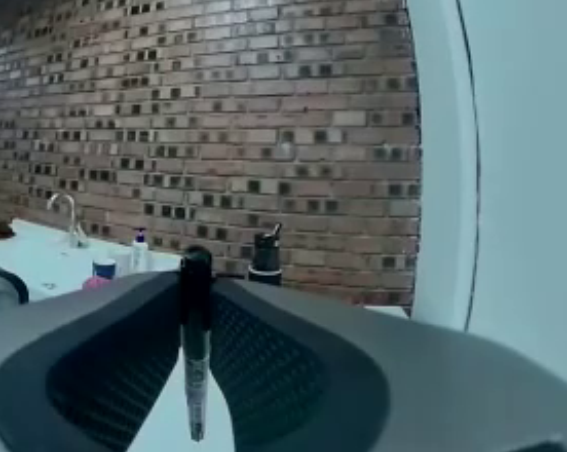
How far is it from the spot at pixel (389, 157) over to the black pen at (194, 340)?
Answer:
A string stretched from the spot at pixel (389, 157) to the black pen at (194, 340) would measure 1054 millimeters.
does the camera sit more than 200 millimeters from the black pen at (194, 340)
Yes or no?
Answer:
no
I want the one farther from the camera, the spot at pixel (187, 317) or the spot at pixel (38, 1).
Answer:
Of the pair the spot at pixel (187, 317) and the spot at pixel (38, 1), the one farther out is the spot at pixel (38, 1).
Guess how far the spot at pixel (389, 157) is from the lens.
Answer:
The distance from the camera to the spot at pixel (389, 157) is 1060 millimeters.
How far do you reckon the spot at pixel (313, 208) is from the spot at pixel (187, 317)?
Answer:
Going straight from the spot at pixel (313, 208) to the spot at pixel (187, 317) covers 1009 millimeters.
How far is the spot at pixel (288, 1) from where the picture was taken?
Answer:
The distance from the camera to the spot at pixel (288, 1) is 996 millimeters.
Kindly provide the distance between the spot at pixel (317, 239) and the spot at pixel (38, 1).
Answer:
distance from the spot at pixel (317, 239) to the spot at pixel (38, 1) is roughly 1979 millimeters
